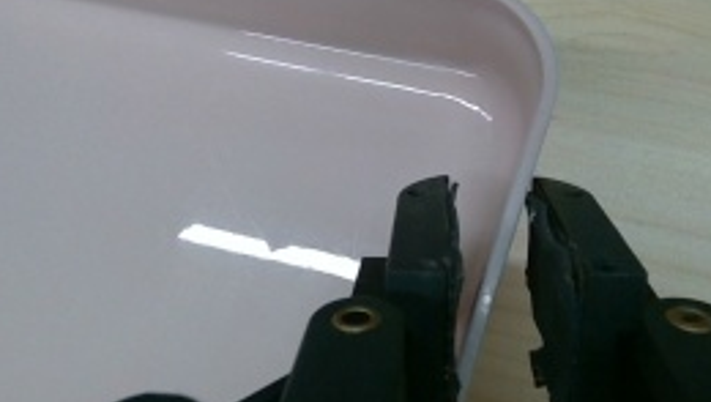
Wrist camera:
Quick one: depth of the spot at (149, 356)?
[A] 67.4 cm
[B] 17.6 cm
[C] 34.4 cm
B
Find the depth of the spot at (570, 12).
[A] 21.2 cm
[B] 11.2 cm
A
Check which of the spot at (685, 343) and the spot at (687, 45) is farther from the camera.
[A] the spot at (685, 343)
[B] the spot at (687, 45)
B
What distance is the spot at (274, 220) from the camera at?
[A] 17.7 cm
[B] 25.4 cm
A
how far between the spot at (687, 45) and the spot at (474, 386)
[A] 13.9 cm
[B] 22.4 cm
A
